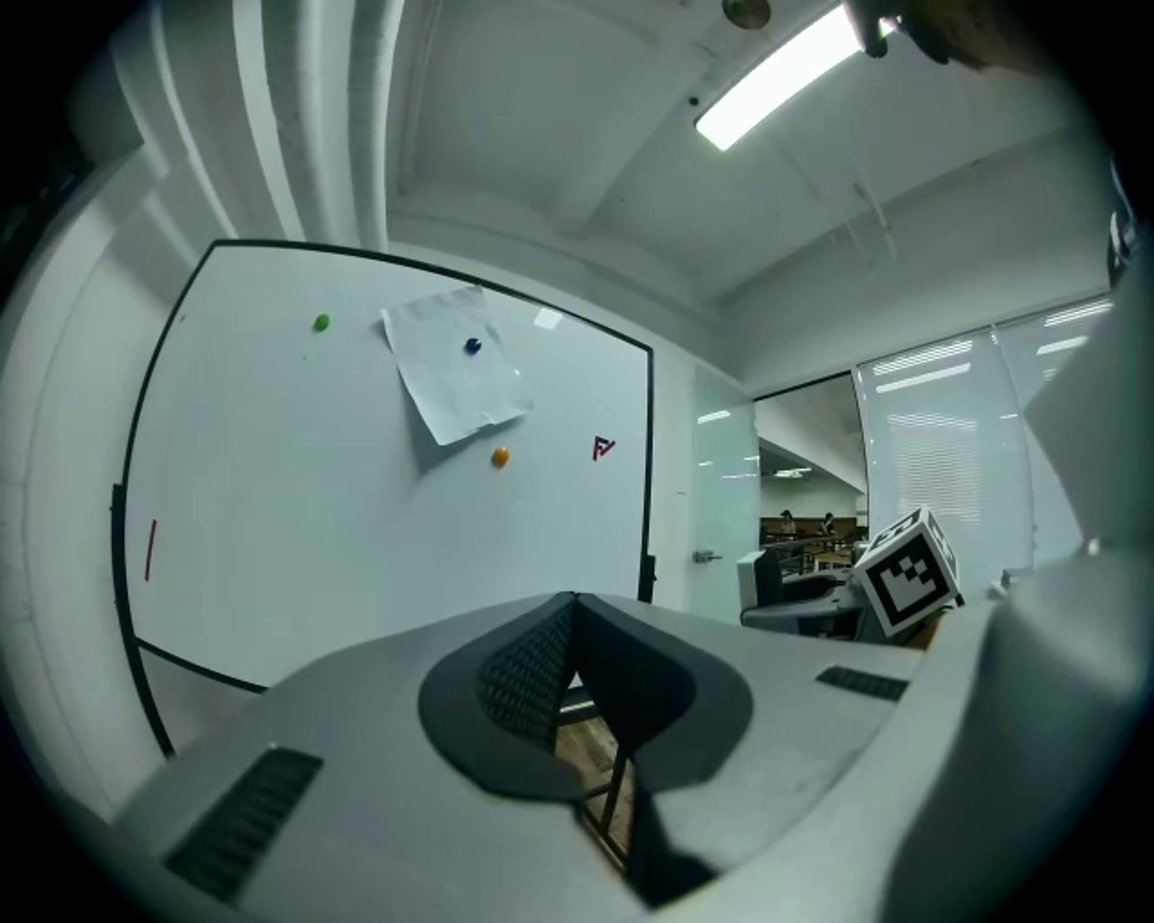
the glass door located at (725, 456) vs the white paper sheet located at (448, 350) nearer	white paper sheet
